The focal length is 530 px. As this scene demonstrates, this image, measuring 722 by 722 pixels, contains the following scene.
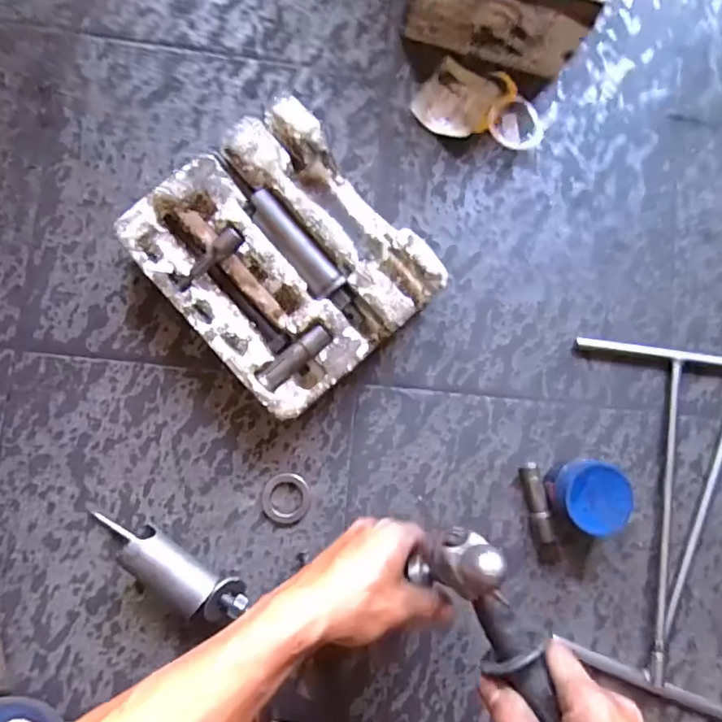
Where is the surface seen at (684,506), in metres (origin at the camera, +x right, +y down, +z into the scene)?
(0.304, 0.137, 0.501)

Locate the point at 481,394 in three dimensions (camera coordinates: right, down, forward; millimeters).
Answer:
(113, 32, 498)

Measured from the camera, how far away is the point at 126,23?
1.636ft

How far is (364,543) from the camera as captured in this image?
0.387 meters

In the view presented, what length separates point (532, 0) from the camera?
1.455 ft

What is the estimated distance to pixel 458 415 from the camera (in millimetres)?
494

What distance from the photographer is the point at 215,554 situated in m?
0.463

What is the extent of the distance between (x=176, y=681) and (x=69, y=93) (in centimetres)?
49.4

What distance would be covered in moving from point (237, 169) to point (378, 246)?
139 mm

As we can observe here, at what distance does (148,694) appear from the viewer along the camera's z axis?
304 millimetres

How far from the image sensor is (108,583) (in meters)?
0.452

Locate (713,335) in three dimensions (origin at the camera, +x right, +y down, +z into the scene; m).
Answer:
(0.346, -0.025, 0.524)

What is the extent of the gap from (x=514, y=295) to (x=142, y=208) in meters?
0.339

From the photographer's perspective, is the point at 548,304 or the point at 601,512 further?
the point at 548,304

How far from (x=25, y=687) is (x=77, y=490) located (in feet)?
0.518

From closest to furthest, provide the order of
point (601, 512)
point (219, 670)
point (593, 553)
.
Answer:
point (219, 670)
point (601, 512)
point (593, 553)

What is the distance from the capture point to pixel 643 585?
0.493 meters

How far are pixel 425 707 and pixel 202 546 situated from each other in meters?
0.239

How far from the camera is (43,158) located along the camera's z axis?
48.3 cm

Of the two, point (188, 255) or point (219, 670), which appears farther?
point (188, 255)

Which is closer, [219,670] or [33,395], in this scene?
[219,670]

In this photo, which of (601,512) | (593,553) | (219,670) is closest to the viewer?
(219,670)

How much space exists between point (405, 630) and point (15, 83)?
0.607m
